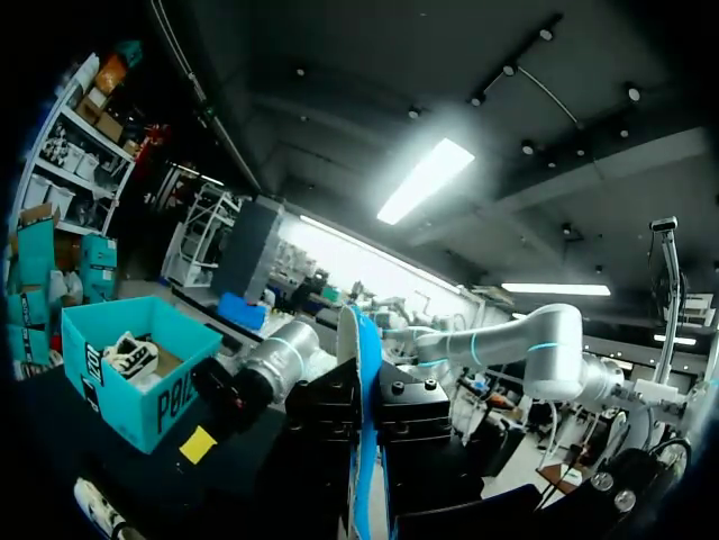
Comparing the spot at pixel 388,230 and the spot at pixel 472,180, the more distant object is the spot at pixel 388,230.
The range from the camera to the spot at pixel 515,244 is 10.1 ft.
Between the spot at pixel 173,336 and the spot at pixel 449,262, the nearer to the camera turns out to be the spot at pixel 173,336.
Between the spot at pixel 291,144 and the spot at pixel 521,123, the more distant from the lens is the spot at pixel 291,144.
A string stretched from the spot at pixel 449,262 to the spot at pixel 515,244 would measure 5.6 ft.
